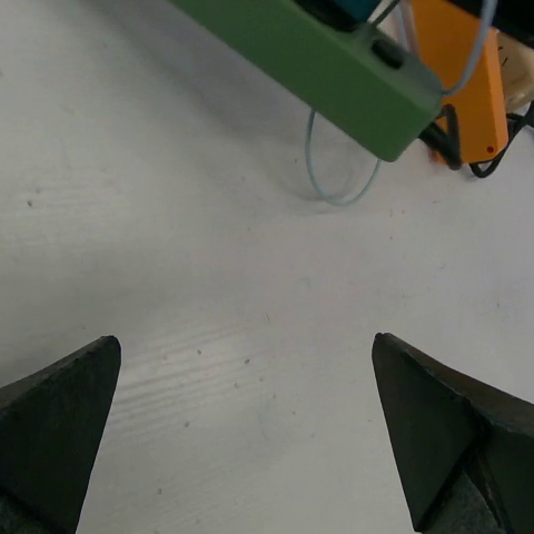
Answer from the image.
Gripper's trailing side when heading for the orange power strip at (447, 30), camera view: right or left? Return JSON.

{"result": "left"}

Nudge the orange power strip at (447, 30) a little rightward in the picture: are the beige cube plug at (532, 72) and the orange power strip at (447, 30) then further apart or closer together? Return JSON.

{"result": "closer together"}

